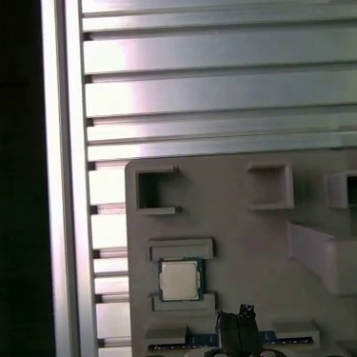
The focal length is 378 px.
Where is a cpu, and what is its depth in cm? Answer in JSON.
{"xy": [179, 279], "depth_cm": 31.9}
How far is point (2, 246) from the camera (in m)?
1.173
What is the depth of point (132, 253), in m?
0.332
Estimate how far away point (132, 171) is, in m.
0.297
